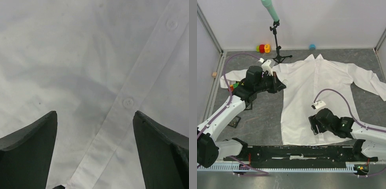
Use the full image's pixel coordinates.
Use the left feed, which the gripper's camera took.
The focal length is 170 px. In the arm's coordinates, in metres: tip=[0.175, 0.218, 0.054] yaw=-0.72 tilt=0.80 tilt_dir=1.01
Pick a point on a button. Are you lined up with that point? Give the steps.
Button: pixel (128, 102)
Going straight down, the gripper lands at: (101, 106)
Offset right in the picture: about 0.029 m
Offset up in the picture: about 0.004 m
Picture right, in the arm's axes = (cos(yaw), sin(yaw)) = (cos(-0.72), sin(-0.72)) = (0.752, -0.659)
Picture up, in the arm's axes = (-sin(yaw), cos(yaw)) = (0.659, 0.752)
Move = offset right * picture right + offset up * picture up = 0.029 * (0.752, -0.659) + 0.004 * (0.659, 0.752) = (0.024, -0.016) m
Target = tip + move = (0.175, 0.218) + (0.024, -0.016) = (0.199, 0.202) m
Length of the move = sqrt(0.024^2 + (-0.016)^2) = 0.029 m
Lined up (within 0.02 m)? 0.029 >= 0.02, so no
